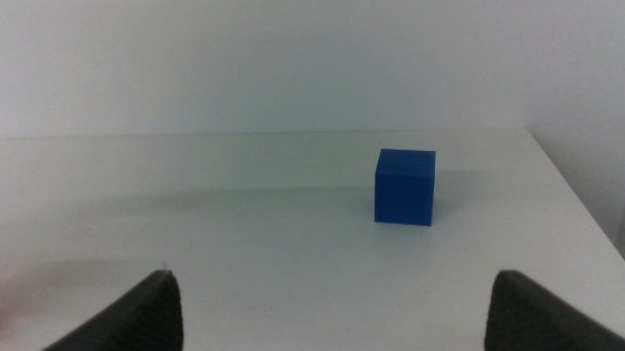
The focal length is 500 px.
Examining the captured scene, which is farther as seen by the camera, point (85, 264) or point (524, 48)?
point (524, 48)

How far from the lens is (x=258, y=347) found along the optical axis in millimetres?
334

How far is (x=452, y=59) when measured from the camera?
1.968 feet

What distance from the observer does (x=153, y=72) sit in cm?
63.0

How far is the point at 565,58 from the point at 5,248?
61.3 cm

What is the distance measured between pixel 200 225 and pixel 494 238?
10.23 inches

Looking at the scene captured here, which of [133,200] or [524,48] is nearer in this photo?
[133,200]

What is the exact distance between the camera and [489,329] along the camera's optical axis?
0.118 metres

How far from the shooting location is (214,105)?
0.646 metres

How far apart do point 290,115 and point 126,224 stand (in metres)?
0.257

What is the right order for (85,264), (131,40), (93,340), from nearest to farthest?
(93,340), (85,264), (131,40)

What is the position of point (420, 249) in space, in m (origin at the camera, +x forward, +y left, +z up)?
(0.422, -0.090, -0.062)

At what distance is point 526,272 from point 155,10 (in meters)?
0.483

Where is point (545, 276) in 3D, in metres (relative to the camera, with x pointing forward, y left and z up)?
(0.387, -0.176, -0.077)

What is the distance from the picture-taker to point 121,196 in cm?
52.0

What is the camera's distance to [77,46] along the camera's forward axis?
620 millimetres

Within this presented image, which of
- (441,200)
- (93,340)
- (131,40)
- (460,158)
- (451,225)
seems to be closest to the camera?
(93,340)

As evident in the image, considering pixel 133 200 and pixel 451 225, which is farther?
pixel 133 200

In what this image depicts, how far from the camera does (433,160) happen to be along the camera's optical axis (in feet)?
1.491

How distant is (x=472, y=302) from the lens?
366 millimetres

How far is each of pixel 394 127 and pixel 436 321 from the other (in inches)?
13.24

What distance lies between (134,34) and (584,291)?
0.539 meters

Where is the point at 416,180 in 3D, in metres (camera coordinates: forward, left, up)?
(0.427, -0.087, -0.004)
